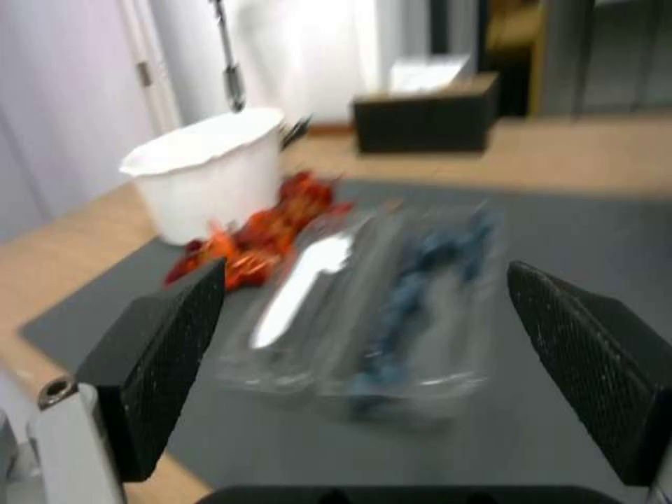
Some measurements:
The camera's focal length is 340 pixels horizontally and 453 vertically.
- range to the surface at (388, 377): 22.2 cm.
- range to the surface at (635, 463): 7.2 cm.
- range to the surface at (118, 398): 6.6 cm.
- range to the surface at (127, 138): 86.5 cm.
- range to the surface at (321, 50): 75.9 cm.
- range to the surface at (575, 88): 213.2 cm.
